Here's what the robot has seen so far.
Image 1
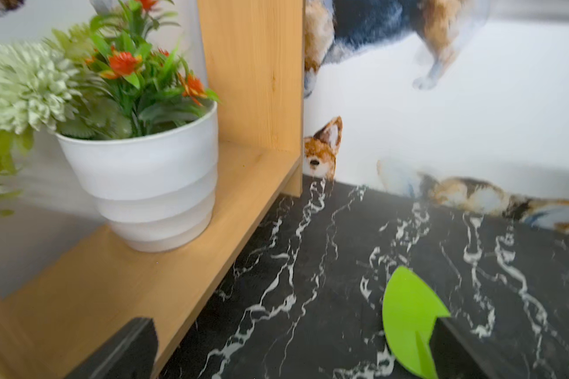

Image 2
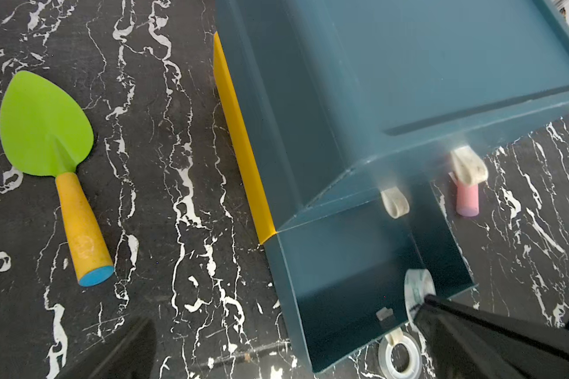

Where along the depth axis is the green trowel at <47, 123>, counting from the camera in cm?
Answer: 28.8
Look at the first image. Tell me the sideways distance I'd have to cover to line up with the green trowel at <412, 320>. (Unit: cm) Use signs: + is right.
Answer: 11.6
